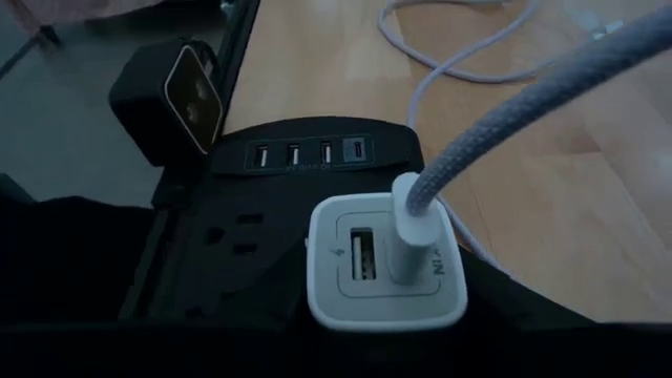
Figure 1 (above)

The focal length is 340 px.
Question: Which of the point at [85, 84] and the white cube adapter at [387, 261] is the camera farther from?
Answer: The point at [85, 84].

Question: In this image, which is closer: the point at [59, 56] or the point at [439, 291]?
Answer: The point at [439, 291].

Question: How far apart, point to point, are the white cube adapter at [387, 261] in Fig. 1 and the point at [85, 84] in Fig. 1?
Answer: 1.894 m.

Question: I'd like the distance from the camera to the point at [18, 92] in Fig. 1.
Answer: 1.480 m.

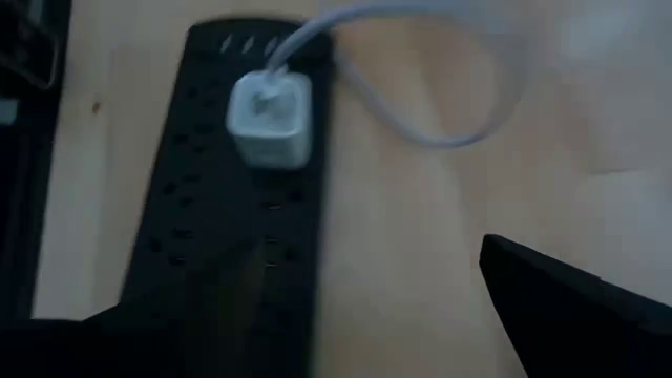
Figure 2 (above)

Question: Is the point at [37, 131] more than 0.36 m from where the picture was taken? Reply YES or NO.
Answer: NO.

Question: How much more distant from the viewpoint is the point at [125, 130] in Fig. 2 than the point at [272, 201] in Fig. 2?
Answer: 0.037 m.

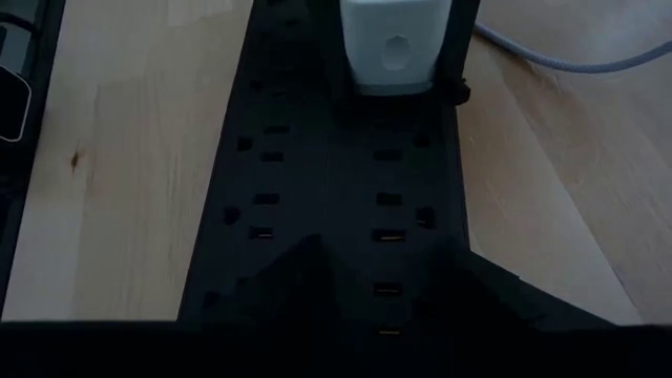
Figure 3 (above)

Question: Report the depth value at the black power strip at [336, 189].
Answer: 0.104 m.

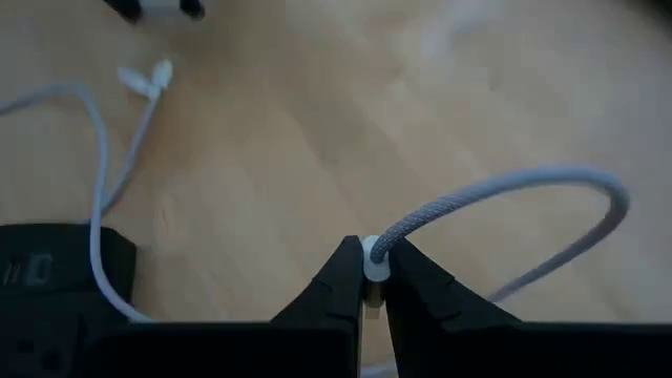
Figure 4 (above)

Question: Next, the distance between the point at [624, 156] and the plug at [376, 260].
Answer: 0.211 m.

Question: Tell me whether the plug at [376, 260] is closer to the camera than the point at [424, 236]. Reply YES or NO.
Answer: YES.

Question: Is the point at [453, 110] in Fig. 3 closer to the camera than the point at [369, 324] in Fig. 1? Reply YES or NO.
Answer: NO.

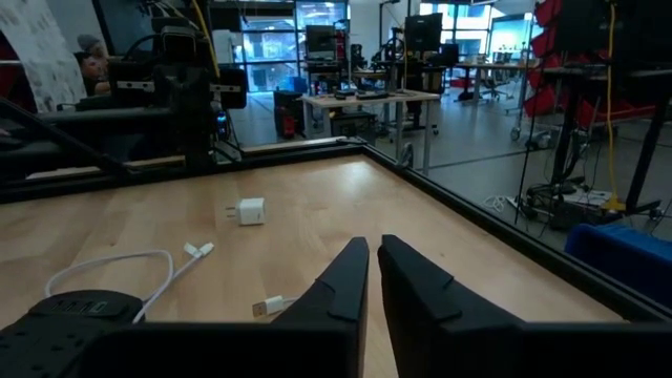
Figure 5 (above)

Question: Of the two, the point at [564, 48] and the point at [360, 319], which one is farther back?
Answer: The point at [564, 48].

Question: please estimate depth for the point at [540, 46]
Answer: 3.560 m.

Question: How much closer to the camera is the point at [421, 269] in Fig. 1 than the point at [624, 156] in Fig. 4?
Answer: 0.136 m.

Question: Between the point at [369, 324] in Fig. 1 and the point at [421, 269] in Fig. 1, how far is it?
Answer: 0.016 m.

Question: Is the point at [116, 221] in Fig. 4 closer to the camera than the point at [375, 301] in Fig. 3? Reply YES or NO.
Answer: NO.

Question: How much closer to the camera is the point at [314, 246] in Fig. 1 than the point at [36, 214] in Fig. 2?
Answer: 0.114 m.

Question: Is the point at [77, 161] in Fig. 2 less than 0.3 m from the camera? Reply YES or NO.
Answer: YES.

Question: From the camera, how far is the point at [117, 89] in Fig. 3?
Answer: 0.155 m.

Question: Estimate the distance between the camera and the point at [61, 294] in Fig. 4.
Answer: 0.152 m.

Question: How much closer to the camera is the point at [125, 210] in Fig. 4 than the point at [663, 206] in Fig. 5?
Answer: 2.170 m.

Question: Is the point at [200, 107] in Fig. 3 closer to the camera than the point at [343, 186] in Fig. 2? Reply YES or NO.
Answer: YES.

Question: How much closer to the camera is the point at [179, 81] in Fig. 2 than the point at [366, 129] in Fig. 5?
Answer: 3.389 m.

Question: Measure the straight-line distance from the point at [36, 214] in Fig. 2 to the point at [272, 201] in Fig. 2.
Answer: 0.143 m.

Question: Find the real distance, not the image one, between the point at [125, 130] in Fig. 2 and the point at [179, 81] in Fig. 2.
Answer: 0.051 m.

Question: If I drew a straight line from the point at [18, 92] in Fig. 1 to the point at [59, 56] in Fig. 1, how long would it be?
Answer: 0.277 m.

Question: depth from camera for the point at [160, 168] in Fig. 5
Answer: 0.690 m.

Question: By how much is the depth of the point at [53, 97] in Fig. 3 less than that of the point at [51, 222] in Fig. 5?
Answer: 0.361 m.

